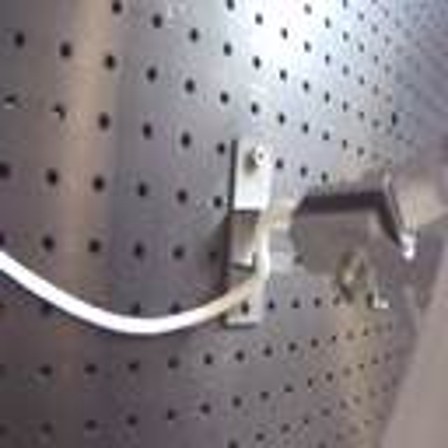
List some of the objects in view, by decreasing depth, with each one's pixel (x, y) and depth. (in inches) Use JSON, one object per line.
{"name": "metal mounting bracket", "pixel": [250, 162], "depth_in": 8.9}
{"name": "white cable", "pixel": [239, 292], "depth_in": 8.1}
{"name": "perforated metal panel", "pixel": [120, 120], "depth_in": 7.2}

